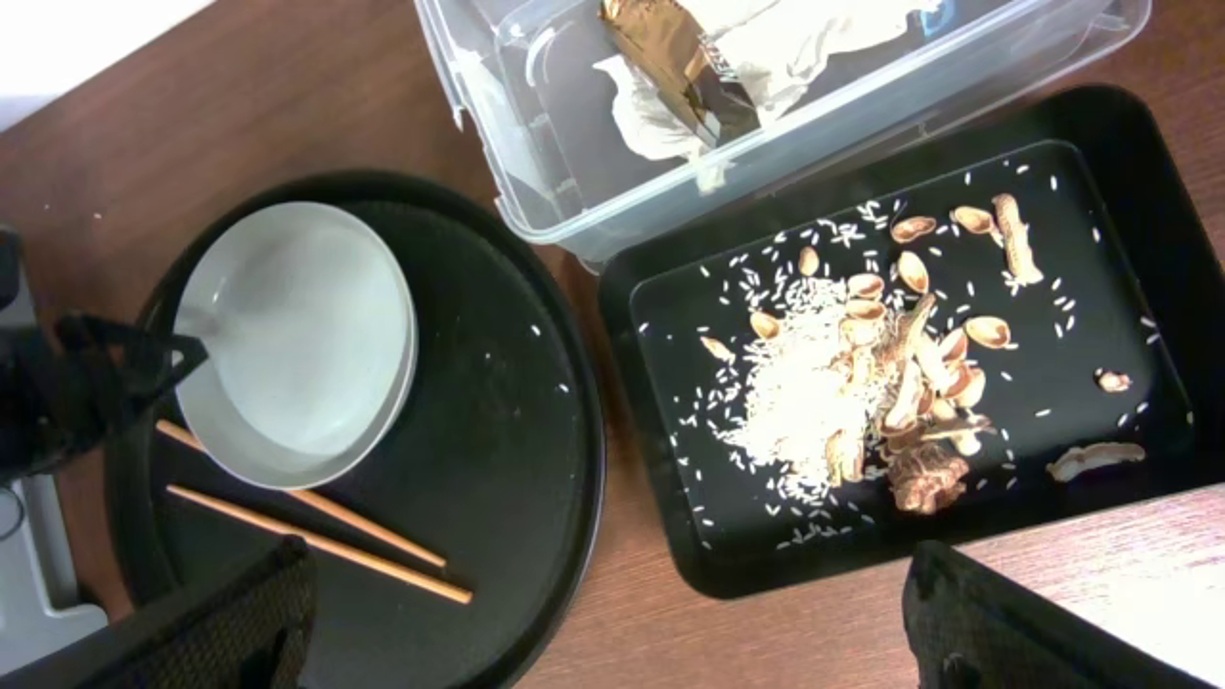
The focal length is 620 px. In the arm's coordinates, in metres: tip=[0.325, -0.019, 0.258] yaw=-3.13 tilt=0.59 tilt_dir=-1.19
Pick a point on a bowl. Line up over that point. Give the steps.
Bowl: pixel (295, 307)
Spot straight below the gripper: (720, 457)
Gap right in the picture ≈ -0.284 m
Gap up in the picture ≈ 0.095 m
Picture right, in the arm's axes = (cos(yaw), sin(yaw)) = (cos(-3.13), sin(-3.13)) = (-1.000, -0.012)
Picture up, in the arm's axes = (-sin(yaw), cos(yaw)) = (0.012, -1.000)
Move = gap right × picture right + gap up × picture up = -0.284 × (-1.000, -0.012) + 0.095 × (0.012, -1.000) = (0.285, -0.092) m
Target = tip + move = (0.325, -0.019) + (0.285, -0.092) = (0.610, -0.111) m
Length of the move = √(0.285² + (-0.092)²) = 0.299 m
Already lined up (within 0.02 m)? 0.299 ≥ 0.02, so no
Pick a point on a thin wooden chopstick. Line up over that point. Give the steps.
Thin wooden chopstick: pixel (232, 510)
Spot straight below the gripper: (720, 457)
Gap right in the picture ≈ -0.329 m
Gap up in the picture ≈ -0.042 m
Picture right, in the arm's axes = (cos(yaw), sin(yaw)) = (cos(-3.13), sin(-3.13)) = (-1.000, -0.012)
Picture up, in the arm's axes = (-sin(yaw), cos(yaw)) = (0.012, -1.000)
Move = gap right × picture right + gap up × picture up = -0.329 × (-1.000, -0.012) + (-0.042) × (0.012, -1.000) = (0.328, 0.046) m
Target = tip + move = (0.325, -0.019) + (0.328, 0.046) = (0.653, 0.027) m
Length of the move = √(0.328² + 0.046²) = 0.331 m
Already lined up (within 0.02 m)? 0.331 ≥ 0.02, so no
